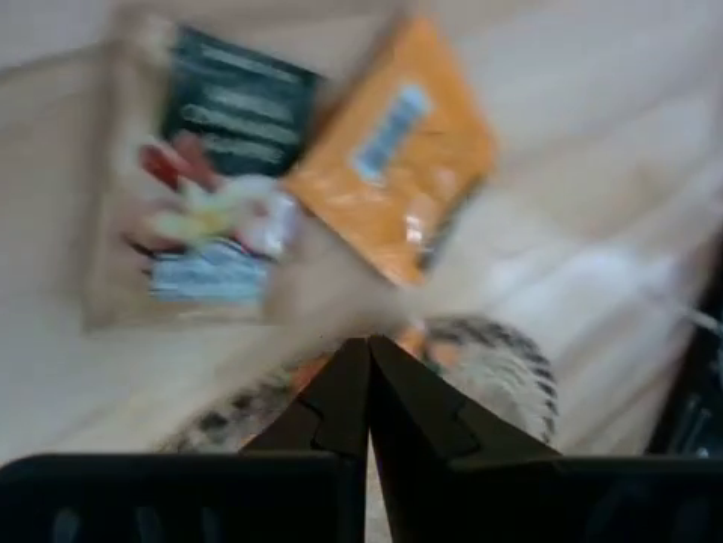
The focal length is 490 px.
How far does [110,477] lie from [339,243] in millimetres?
134

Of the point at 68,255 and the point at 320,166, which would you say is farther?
the point at 320,166

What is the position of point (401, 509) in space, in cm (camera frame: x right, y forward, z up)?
(0.6, 7.8, -3.8)

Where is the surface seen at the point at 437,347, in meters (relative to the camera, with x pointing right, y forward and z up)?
(0.032, 0.211, -0.033)

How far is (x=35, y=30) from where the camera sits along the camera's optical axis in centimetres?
9.1

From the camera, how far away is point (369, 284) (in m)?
0.182

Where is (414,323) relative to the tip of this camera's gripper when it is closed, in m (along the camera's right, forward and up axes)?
(0.021, 0.100, -0.002)

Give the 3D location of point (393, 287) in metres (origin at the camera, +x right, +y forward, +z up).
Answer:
(0.012, 0.191, -0.006)

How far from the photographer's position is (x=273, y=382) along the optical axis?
17.0 centimetres

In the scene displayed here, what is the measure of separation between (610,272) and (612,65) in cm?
13.7

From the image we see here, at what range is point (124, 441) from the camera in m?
0.144

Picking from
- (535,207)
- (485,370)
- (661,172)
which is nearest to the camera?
(535,207)

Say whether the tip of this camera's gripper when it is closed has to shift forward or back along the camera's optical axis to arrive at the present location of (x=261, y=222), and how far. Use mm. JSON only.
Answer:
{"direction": "forward", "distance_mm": 26}

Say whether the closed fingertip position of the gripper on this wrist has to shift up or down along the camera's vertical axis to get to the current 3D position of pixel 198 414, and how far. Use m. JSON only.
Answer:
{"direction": "down", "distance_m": 0.027}

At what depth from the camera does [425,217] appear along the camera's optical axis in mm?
177

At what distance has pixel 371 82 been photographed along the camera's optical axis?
0.139m

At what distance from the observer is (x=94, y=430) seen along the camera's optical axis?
13.6 centimetres

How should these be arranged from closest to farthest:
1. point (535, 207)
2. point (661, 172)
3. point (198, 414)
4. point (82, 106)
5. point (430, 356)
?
point (82, 106), point (198, 414), point (430, 356), point (535, 207), point (661, 172)

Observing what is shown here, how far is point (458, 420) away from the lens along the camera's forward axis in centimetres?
6.8

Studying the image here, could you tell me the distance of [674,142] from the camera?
11.31 inches

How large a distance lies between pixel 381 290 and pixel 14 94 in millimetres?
130

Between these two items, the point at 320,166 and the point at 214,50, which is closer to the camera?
the point at 214,50

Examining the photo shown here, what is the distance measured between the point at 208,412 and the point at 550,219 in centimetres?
17.9

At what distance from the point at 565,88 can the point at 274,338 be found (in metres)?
0.154

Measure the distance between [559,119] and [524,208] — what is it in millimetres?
39

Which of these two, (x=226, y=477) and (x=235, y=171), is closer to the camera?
(x=226, y=477)

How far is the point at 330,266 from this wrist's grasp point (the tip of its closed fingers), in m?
0.062
